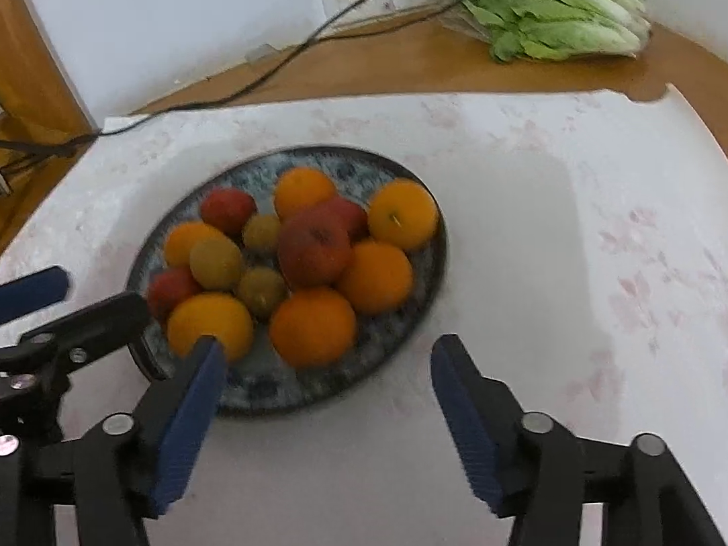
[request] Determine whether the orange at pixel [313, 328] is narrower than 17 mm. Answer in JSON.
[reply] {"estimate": false}
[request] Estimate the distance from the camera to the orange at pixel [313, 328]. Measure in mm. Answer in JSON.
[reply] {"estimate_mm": 158}
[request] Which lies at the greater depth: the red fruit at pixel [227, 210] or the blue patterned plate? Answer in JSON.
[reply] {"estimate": "red fruit"}
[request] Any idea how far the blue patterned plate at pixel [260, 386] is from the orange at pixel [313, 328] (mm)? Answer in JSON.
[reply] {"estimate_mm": 40}
